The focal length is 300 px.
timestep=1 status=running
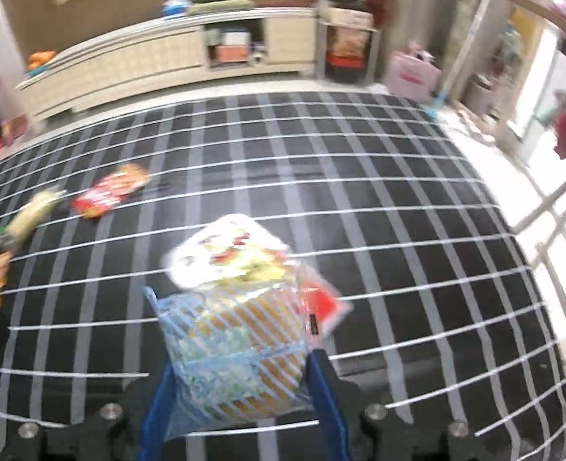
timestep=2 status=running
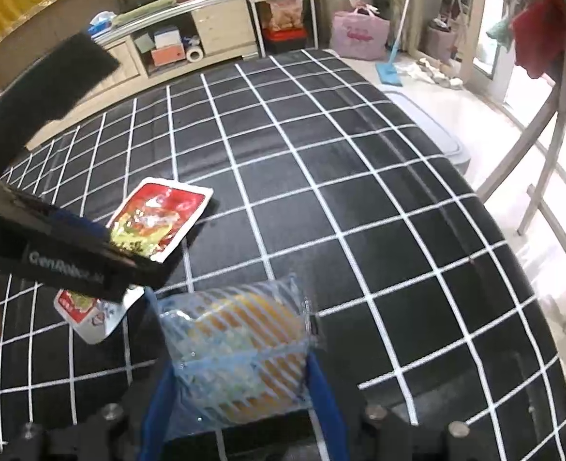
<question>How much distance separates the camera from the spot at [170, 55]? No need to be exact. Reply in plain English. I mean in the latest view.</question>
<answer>The depth of the spot at [170, 55] is 1263 mm.</answer>
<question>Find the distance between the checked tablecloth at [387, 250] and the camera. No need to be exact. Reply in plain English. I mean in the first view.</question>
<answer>The picture puts the checked tablecloth at [387, 250] at a depth of 270 mm.</answer>
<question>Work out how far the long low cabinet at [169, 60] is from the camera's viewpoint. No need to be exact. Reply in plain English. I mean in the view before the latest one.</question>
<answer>In camera coordinates, the long low cabinet at [169, 60] has a depth of 1320 mm.</answer>
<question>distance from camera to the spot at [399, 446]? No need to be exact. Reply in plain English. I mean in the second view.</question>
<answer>Seen from the camera, the spot at [399, 446] lies at a depth of 57 mm.</answer>
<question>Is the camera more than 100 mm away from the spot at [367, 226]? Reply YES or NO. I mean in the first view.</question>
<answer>YES</answer>
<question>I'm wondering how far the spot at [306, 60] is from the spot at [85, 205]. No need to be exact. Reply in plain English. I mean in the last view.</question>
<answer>Measured in 3D, the distance from the spot at [85, 205] to the spot at [306, 60] is 342 mm.</answer>
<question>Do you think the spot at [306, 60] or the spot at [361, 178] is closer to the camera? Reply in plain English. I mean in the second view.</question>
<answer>Comparing how far the spot at [306, 60] and the spot at [361, 178] are from the camera, the nearer is the spot at [361, 178].</answer>
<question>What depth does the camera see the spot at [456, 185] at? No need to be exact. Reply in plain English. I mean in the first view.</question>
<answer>The distance between the lens and the spot at [456, 185] is 341 mm.</answer>
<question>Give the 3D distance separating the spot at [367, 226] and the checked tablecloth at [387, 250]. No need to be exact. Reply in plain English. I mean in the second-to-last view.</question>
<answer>The 3D distance between the spot at [367, 226] and the checked tablecloth at [387, 250] comes to 32 mm.</answer>
